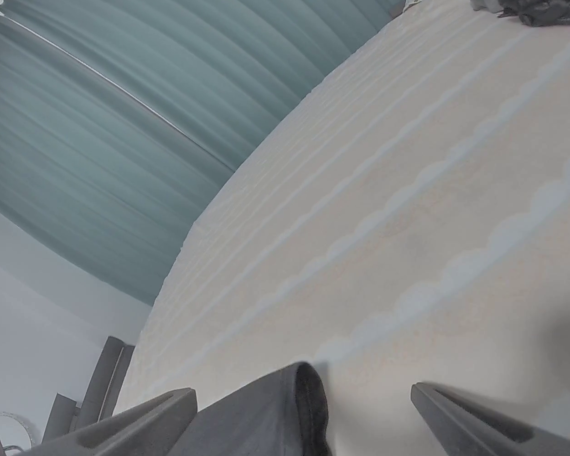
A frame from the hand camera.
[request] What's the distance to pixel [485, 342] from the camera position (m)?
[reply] About 0.067 m.
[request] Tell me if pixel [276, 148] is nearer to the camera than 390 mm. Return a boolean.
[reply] False
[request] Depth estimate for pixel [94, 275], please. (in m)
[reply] About 1.875 m.
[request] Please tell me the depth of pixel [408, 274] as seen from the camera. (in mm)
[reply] About 117 mm.
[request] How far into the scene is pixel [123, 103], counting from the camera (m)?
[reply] About 1.233 m.
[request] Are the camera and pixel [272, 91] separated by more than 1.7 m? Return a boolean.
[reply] False
